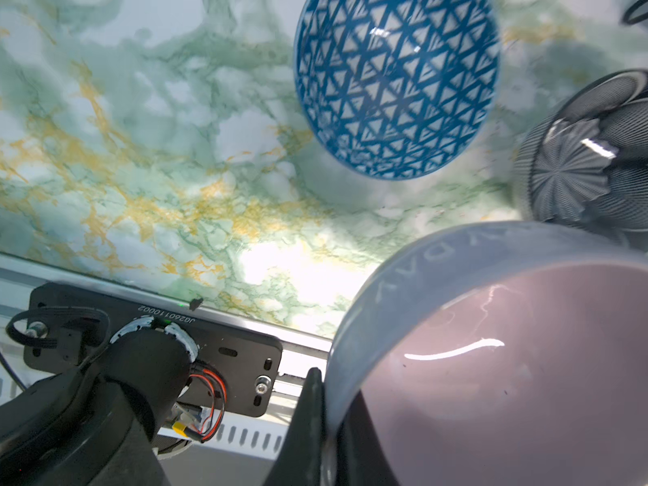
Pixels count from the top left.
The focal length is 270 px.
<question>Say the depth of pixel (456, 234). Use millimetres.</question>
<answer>Roughly 85 millimetres</answer>
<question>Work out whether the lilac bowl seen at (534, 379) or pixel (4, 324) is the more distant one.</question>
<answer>Pixel (4, 324)</answer>
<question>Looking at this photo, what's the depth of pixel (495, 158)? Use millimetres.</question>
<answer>Roughly 222 millimetres</answer>
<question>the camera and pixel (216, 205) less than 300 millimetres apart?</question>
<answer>Yep</answer>
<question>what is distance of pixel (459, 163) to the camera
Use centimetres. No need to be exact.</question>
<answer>Roughly 22 centimetres</answer>
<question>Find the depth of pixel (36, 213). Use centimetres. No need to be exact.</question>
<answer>Roughly 21 centimetres</answer>
